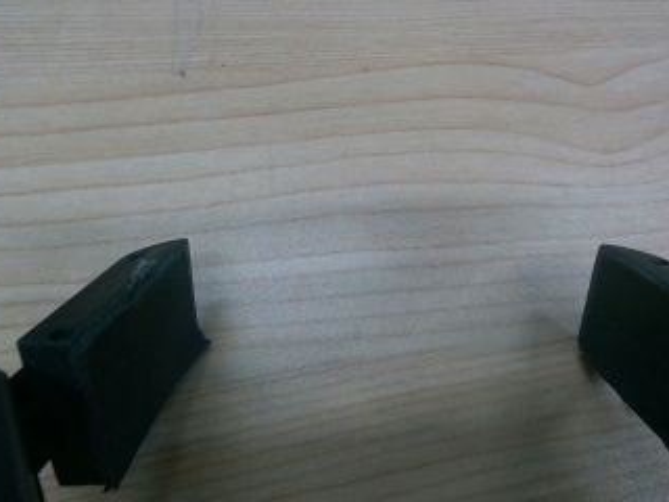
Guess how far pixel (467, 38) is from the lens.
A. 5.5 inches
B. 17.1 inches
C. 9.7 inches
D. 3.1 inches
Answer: A
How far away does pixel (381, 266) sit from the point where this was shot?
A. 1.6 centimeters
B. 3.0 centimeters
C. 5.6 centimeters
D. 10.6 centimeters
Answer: D
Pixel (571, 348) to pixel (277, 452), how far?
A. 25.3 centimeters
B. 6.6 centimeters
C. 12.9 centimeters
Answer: B
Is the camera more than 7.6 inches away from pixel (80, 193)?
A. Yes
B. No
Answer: B
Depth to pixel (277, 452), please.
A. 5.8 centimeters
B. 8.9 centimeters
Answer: B
